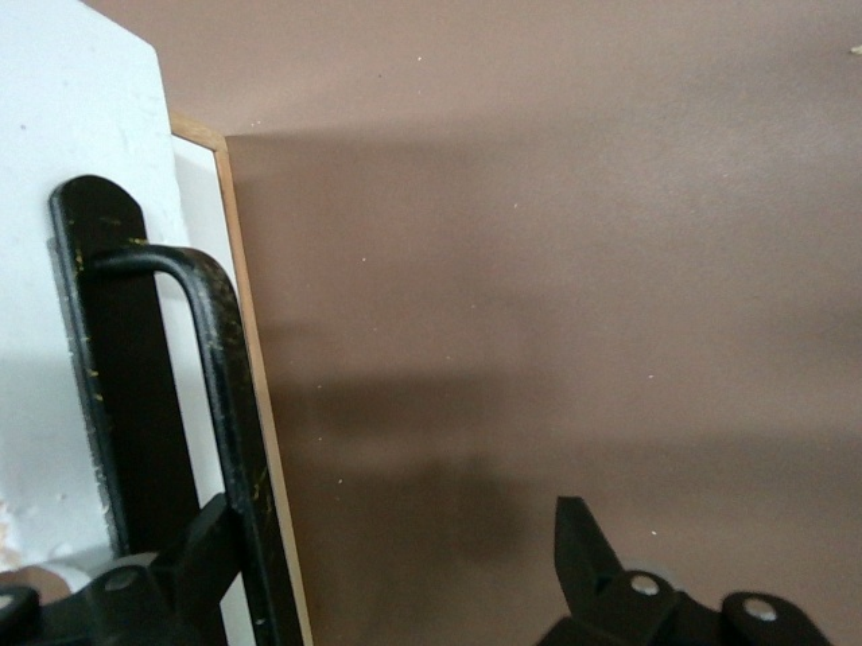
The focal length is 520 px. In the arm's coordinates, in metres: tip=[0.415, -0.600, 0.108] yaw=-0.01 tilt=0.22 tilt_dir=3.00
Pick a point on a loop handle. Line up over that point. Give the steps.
Loop handle: at (222, 405)
Spot straight below the gripper: (463, 432)
Offset right in the image ≈ -0.034 m
Offset up in the image ≈ 0.046 m
Image right, in the arm's axes = (cos(yaw), sin(yaw)) = (cos(-0.01), sin(-0.01)) = (1.000, -0.010)
Image up, in the arm's axes = (-sin(yaw), cos(yaw)) = (0.010, 1.000)
Move = offset right * image right + offset up * image up = -0.034 * (1.000, -0.010) + 0.046 * (0.010, 1.000) = (-0.034, 0.046) m
New position = tip + move = (0.415, -0.600) + (-0.034, 0.046) = (0.381, -0.554) m
Distance to move = sqrt((-0.034)^2 + 0.046^2) = 0.057 m
Lined up before the move (within 0.02 m)? 0.057 >= 0.02, so no
